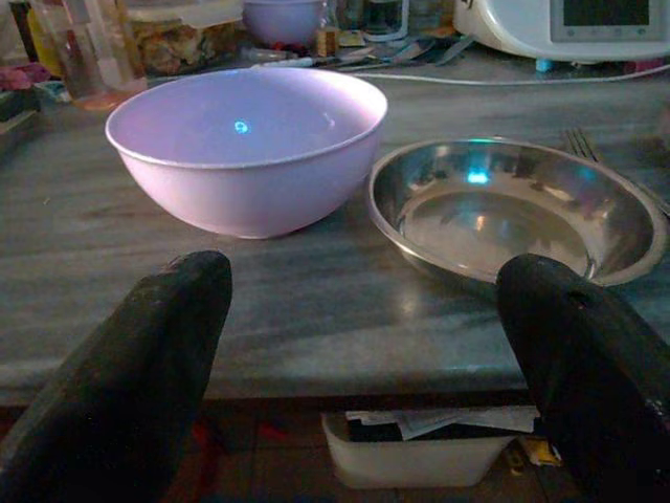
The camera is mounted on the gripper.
<question>In this photo, does the bowl at (246, 146) lie less than 50 centimeters from the point the shot was taken from?</question>
<answer>Yes</answer>
<question>depth of the surface at (230, 149)</question>
<answer>About 27.8 centimeters</answer>
<question>If you measured straight from the bowl at (246, 146) to the surface at (108, 294) with a ruler, what would you get?</question>
<answer>About 12.8 centimeters</answer>
